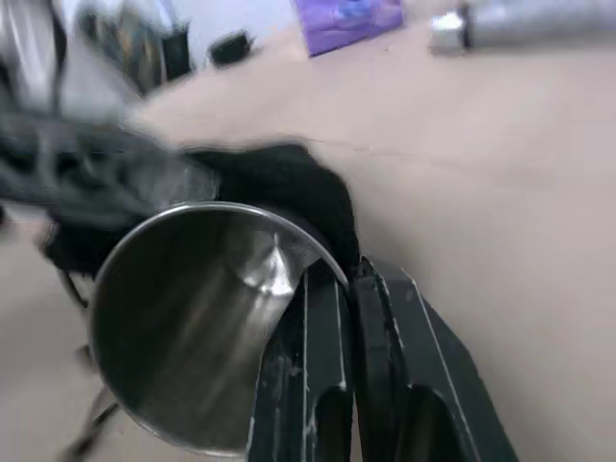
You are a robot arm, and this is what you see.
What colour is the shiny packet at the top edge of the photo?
The shiny packet is purple.
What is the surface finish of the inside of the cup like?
Smooth, shiny metal
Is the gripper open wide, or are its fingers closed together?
The gripper's fingers are closed together at the rim of the cup.
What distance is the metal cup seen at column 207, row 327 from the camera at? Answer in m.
0.121 meters.
